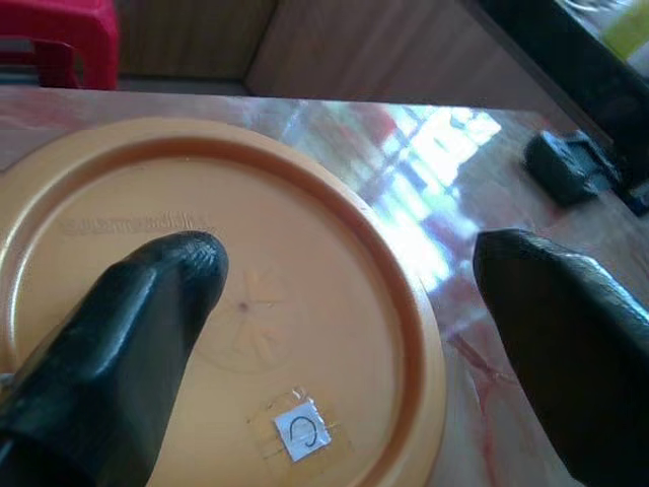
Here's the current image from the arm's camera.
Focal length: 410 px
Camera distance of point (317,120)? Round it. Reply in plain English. The camera sees point (317,120) at a depth of 28 cm.
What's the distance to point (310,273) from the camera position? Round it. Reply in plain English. In this image, the depth of point (310,273) is roughly 17 cm.
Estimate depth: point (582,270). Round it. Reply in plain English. The camera sees point (582,270) at a depth of 7 cm.
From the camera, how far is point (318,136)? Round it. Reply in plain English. Looking through the camera, point (318,136) is about 27 cm away.
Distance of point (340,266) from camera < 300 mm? Yes
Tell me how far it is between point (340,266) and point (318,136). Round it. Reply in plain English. Measured in 3D, the distance from point (340,266) to point (318,136) is 12 cm.
